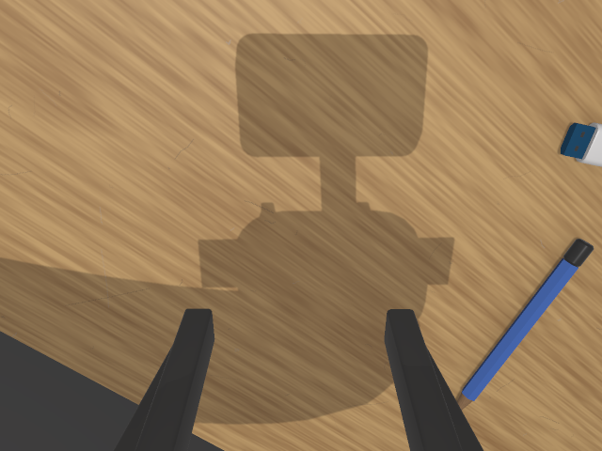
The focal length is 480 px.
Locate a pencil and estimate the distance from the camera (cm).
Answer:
(526, 320), 23.7 cm

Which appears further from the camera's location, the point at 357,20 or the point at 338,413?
the point at 338,413

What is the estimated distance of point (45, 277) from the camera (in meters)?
0.222

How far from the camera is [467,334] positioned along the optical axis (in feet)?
0.814

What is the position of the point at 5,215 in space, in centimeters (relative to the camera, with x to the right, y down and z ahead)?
(-13.0, -0.4, 20.9)

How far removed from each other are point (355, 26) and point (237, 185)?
8.1cm

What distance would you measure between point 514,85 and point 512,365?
14.9cm

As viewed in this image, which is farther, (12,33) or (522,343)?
(522,343)

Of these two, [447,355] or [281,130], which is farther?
[447,355]

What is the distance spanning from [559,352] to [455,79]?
0.528 feet

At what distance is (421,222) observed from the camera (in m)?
0.221

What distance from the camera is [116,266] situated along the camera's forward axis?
8.74 inches

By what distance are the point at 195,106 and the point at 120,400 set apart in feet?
1.648

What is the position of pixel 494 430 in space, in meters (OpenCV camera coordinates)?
(0.112, 0.119, 0.276)

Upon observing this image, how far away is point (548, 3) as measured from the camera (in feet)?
0.613

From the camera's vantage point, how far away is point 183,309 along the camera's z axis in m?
0.233

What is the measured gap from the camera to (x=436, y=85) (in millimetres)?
197

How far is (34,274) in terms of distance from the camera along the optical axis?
222 millimetres
